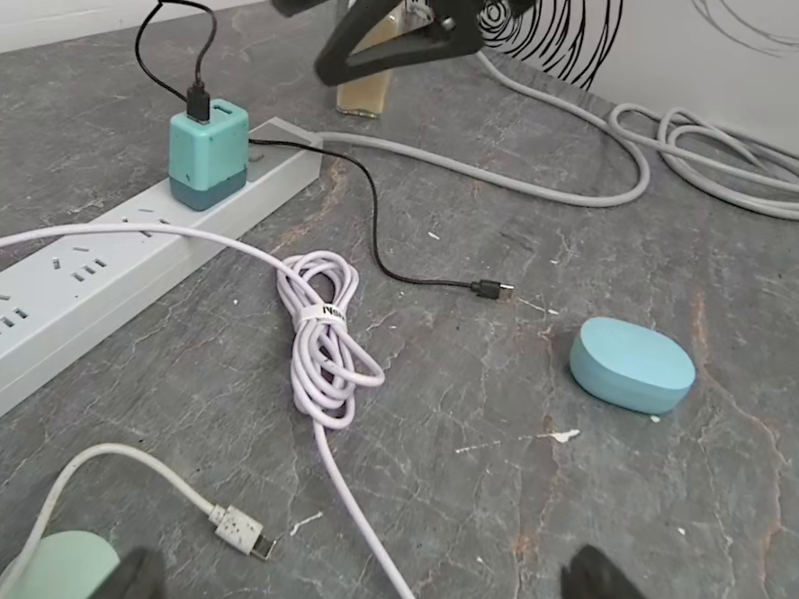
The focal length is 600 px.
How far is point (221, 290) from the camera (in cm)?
33.8
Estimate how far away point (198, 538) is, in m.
0.235
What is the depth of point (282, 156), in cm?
39.6
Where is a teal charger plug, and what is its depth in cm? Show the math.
Pixel: (206, 143)
Endpoints: (206, 209), (210, 99)
Size in pixels = sqrt((210 - 206)^2 + (209 - 99)^2) = 110 px
Actual size ≈ 5.6 cm
Depth = focal length * actual size / size in pixels = 600 * 5.6 / 110 = 30.5 cm
